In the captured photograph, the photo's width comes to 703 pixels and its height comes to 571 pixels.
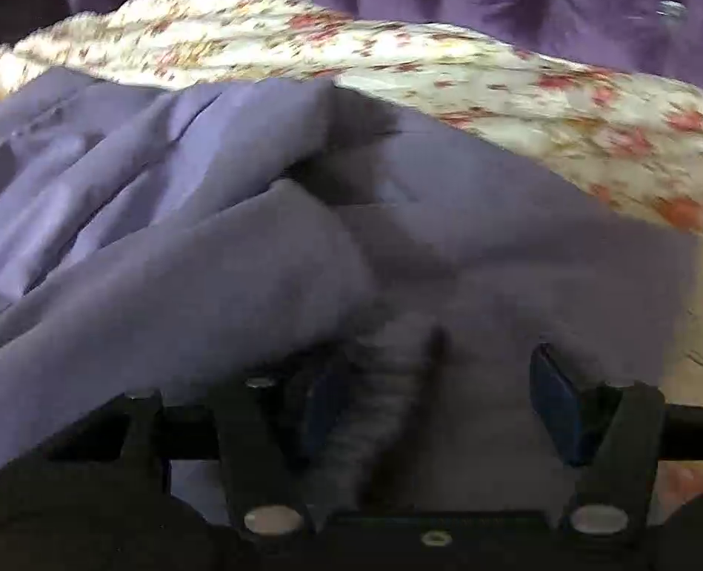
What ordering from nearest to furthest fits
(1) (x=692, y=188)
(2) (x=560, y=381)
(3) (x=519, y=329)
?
(2) (x=560, y=381)
(3) (x=519, y=329)
(1) (x=692, y=188)

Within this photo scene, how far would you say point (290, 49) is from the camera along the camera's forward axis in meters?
0.387

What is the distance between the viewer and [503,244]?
6.63 inches

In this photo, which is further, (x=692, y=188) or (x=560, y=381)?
(x=692, y=188)

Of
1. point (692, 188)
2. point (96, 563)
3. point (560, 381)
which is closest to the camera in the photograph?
point (96, 563)

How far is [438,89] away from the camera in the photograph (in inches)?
12.55

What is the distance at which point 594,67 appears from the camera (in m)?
0.317

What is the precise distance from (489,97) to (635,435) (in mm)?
271

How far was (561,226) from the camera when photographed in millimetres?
168

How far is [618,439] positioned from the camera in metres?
0.072

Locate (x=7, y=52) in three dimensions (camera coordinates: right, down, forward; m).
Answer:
(-0.404, -0.243, 0.495)

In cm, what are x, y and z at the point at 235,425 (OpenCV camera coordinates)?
(-1.8, 2.1, 8.1)

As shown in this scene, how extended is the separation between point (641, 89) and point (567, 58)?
0.230 feet

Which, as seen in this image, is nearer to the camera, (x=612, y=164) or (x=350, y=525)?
(x=350, y=525)

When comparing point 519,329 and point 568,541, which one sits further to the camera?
point 519,329

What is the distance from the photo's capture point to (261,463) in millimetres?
71

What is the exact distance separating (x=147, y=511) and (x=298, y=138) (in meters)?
0.132

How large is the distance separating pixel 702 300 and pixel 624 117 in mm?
142

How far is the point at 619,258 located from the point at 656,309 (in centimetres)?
2.3

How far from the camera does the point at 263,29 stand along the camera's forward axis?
1.447ft

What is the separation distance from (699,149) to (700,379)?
6.12 inches

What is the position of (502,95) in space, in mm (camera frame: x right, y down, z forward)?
(88, -112, 304)

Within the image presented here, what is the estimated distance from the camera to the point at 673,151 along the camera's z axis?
0.798ft
